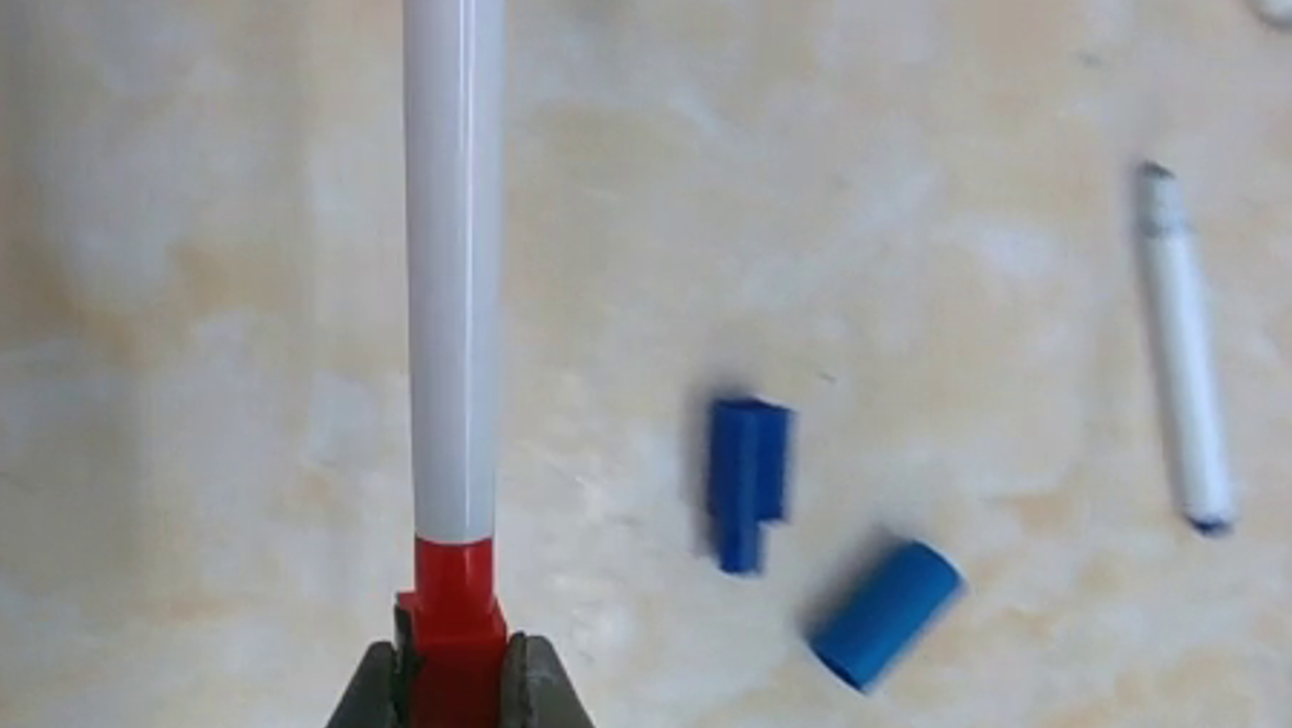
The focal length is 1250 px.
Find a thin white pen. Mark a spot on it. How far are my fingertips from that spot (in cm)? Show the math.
Where the fingertips would meet: at (466, 668), depth: about 14.9 cm
Thin white pen: at (1169, 260), depth: about 26.3 cm
Forward = object depth - fingertip depth = 26.3 - 14.9 = 11.4 cm
Right of the fingertips: about 15.0 cm
Down from the fingertips: about -7.2 cm
Total distance = sqrt(forward^2 + right^2 + down^2) = sqrt(11.4^2 + 15.0^2 + (-7.2)^2) = 20.2 cm
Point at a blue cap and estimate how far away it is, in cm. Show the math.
Pixel: (907, 591)
Opposite edges: (833, 672), (937, 557)
Apparent size = sqrt((937 - 833)^2 + (672 - 557)^2) = 155 px
Physical size: about 3.2 cm
Depth = focal length * physical size / apparent size = 1250 * 3.2 / 155 = 25.8 cm
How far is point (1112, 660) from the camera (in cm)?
28.9
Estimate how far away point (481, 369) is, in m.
0.130
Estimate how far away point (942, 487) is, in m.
0.264
